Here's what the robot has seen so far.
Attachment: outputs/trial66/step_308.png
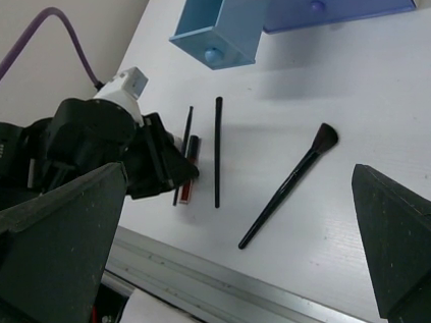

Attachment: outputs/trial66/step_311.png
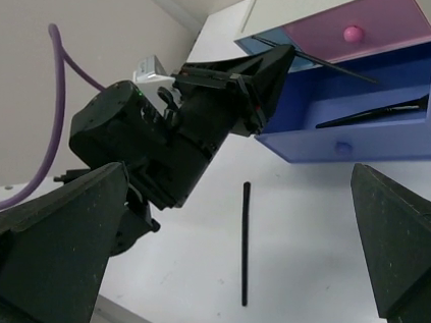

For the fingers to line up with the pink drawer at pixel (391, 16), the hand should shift fourteen centimetres right.
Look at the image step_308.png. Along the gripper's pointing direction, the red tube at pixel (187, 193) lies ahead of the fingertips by twenty centimetres.
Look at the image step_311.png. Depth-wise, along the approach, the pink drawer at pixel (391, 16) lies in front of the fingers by twenty-five centimetres.
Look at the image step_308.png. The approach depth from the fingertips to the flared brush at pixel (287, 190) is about fifteen centimetres.
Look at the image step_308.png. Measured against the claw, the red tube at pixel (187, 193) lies left.
